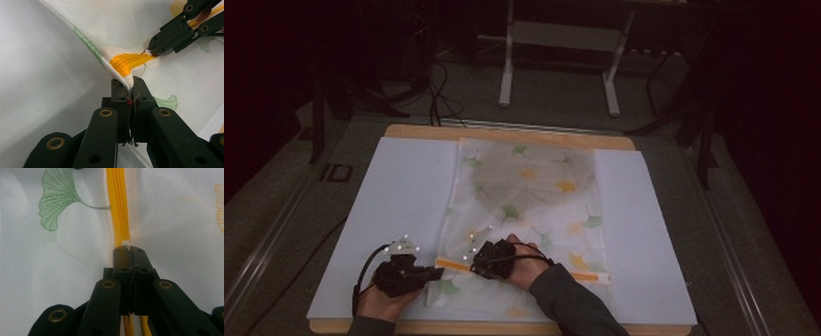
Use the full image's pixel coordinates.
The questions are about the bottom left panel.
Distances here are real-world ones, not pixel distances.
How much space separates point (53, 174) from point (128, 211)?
2.90 inches

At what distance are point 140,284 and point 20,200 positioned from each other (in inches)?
4.99

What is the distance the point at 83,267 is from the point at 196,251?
0.096 metres

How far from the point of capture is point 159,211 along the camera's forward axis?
115 mm

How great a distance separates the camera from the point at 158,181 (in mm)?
112

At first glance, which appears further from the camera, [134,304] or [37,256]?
[37,256]

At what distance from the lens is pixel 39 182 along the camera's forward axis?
135mm

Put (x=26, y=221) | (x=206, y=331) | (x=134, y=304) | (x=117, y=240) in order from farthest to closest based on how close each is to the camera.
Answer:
1. (x=26, y=221)
2. (x=117, y=240)
3. (x=134, y=304)
4. (x=206, y=331)

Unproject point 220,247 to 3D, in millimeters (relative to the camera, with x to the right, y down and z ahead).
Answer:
(92, -4, 132)

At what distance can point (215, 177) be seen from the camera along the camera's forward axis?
13.5 centimetres

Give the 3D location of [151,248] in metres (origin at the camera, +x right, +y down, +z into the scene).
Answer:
(0.030, -0.003, 0.120)

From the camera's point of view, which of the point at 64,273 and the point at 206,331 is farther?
the point at 64,273

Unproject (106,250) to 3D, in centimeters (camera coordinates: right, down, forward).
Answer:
(-0.4, -0.1, 11.3)

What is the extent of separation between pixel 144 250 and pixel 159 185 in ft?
0.155

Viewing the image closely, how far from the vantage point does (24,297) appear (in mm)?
138

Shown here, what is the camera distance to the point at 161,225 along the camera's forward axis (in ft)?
0.383

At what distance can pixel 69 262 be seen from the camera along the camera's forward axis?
138mm

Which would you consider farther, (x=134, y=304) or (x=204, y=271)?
(x=204, y=271)

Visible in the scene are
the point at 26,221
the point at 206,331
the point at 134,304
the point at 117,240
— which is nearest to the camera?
the point at 206,331

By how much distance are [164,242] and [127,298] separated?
0.059m

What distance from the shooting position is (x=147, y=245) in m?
0.119

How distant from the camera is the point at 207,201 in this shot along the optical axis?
0.440ft
